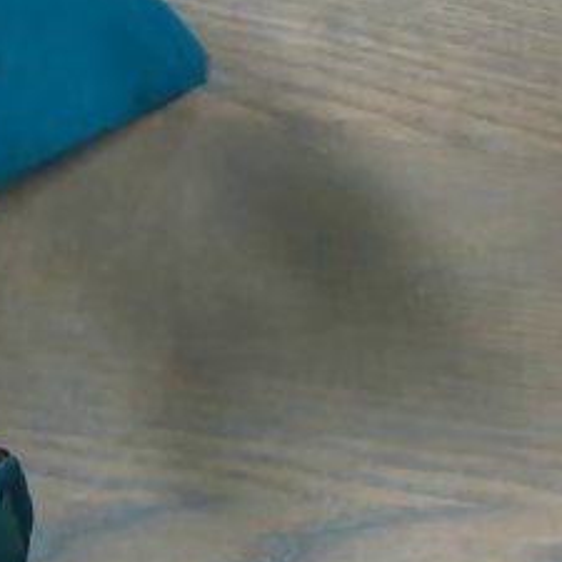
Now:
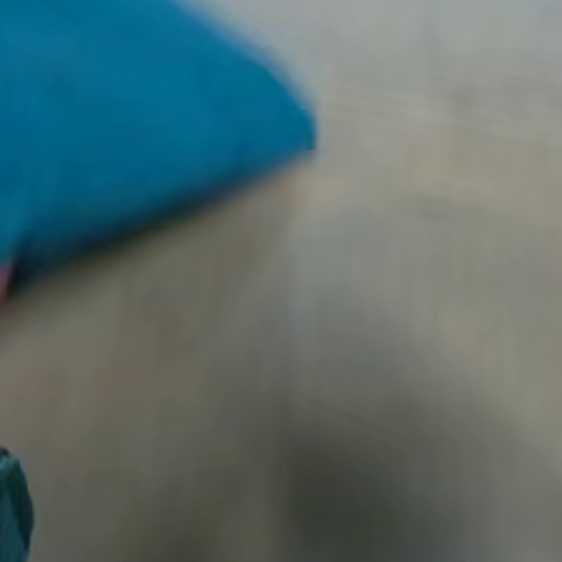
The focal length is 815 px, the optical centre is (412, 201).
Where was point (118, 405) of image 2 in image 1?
[56, 284]
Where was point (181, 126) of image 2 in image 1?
[93, 76]
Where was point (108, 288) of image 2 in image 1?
[44, 193]
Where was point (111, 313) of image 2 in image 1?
[47, 213]
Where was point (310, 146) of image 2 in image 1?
[203, 80]
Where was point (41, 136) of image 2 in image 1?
out of view
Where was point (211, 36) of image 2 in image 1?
out of view
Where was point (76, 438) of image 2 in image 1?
[27, 307]
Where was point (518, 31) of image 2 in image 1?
out of view
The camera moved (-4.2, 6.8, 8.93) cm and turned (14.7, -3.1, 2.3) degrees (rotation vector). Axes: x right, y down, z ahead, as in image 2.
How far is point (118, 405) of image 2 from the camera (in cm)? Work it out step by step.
Same point in image 1: (56, 284)
Lens distortion: small
Without the rotation = (56, 284) rotated by (-14.7, 3.1, -2.3) degrees = (95, 516)
Parallax in y = 516 - 405 = 111 px
Pixels from centre = 516 - 201 = 315 px
Depth = (focal length × move down - pixels from centre × move ahead) / parallax = (815 × 6.8 - 315 × 8.93) / 111 = (5542 - 2812.95) / 111 = 2729.05 / 111 = 24.6 cm
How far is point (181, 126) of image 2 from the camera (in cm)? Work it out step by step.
Same point in image 1: (93, 76)
Lens distortion: small
Without the rotation = (93, 76) rotated by (-14.7, 3.1, -2.3) degrees = (144, 299)
Parallax in y = 299 - 126 = 173 px
Pixels from centre = 299 - 201 = 98 px
Depth = (focal length × move down - pixels from centre × move ahead) / parallax = (815 × 6.8 - 98 × 8.93) / 173 = (5542 - 875.14) / 173 = 4666.86 / 173 = 27.0 cm
